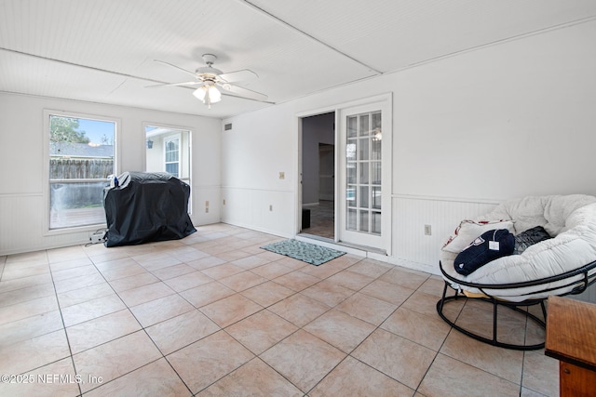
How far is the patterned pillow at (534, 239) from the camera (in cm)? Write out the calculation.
Edge pixels: (513, 253), (549, 234)
Actual size ~ 33.1 cm
Size in pixels = sqrt((549 - 513)**2 + (253 - 234)**2) = 41 px
Focal length ~ 270 px
Depth = focal length * actual size / size in pixels = 270 * 33.1 / 41 = 218.0 cm
